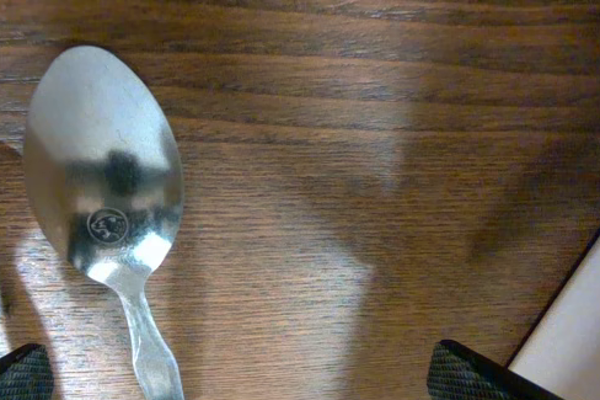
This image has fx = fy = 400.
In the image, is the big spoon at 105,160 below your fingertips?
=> no
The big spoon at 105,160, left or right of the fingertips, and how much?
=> 2.5 cm left
